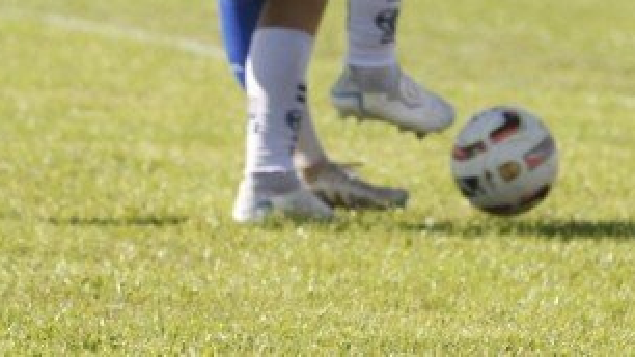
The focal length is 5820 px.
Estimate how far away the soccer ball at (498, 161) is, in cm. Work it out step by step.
Endpoints: (504, 105), (504, 217)
Real size ~ 29.7 cm
Size in pixels = 217 - 105 = 112 px
Depth = focal length * real size / size in pixels = 5820 * 29.7 / 112 = 1543.3 cm
